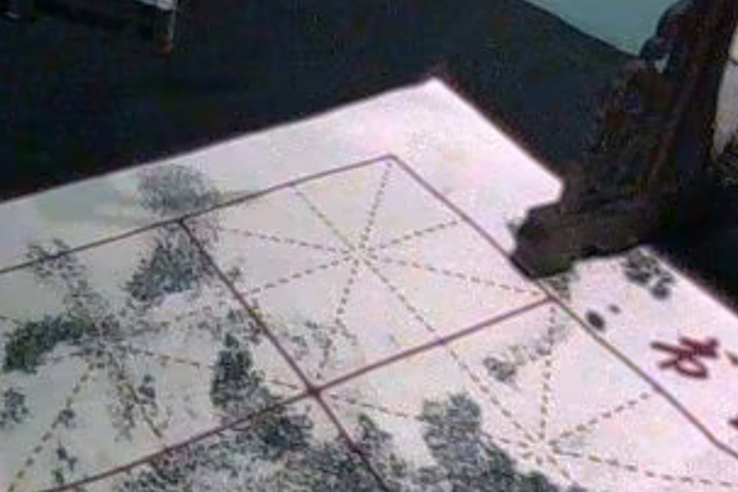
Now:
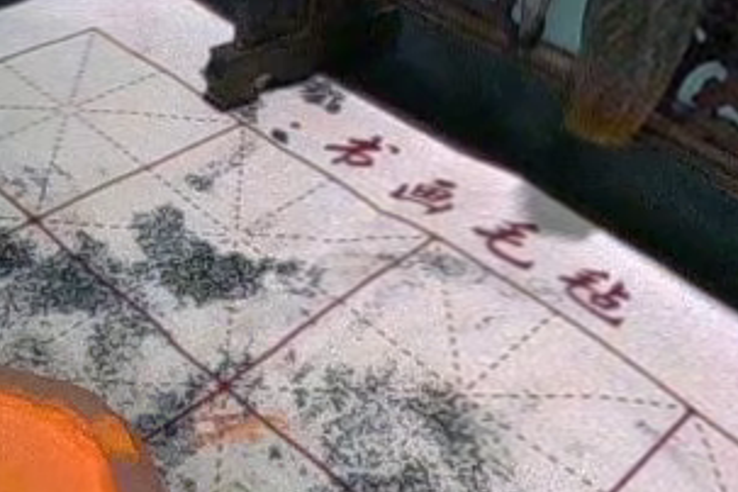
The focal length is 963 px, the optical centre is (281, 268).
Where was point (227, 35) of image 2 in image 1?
[545, 189]
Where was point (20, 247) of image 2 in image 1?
[295, 424]
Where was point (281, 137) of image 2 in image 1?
[597, 323]
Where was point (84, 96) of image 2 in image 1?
[377, 239]
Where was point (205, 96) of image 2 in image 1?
[512, 257]
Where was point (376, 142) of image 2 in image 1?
[712, 346]
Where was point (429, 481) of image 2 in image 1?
out of view
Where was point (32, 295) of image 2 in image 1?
[304, 491]
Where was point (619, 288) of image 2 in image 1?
out of view
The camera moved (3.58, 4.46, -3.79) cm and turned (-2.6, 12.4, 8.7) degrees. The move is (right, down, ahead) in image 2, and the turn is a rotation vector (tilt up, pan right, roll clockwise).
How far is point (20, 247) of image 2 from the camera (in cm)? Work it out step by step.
In image 1: (295, 424)
Lens distortion: small
Corrected for the turn = (295, 424) rotated by (2.6, -12.4, -8.7) degrees = (106, 394)
Shift in y = 394 - 247 = 147 px
Pixels from centre = 394 - 268 = 126 px
Depth = (focal length * move down - pixels from centre * move ahead) / shift = (963 * 4.46 - 126 * (-3.79)) / 147 = (4294.98 - (-477.54)) / 147 = 4772.52 / 147 = 32.5 cm
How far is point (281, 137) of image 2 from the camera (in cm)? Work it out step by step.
In image 1: (597, 323)
Lens distortion: small
Corrected for the turn = (597, 323) rotated by (2.6, -12.4, -8.7) degrees = (380, 247)
Shift in y = 247 - 137 = 110 px
Pixels from centre = 247 - 268 = -21 px
Depth = (focal length * move down - pixels from centre * move ahead) / shift = (963 * 4.46 - (-21) * (-3.79)) / 110 = (4294.98 - 79.59) / 110 = 4215.39 / 110 = 38.3 cm
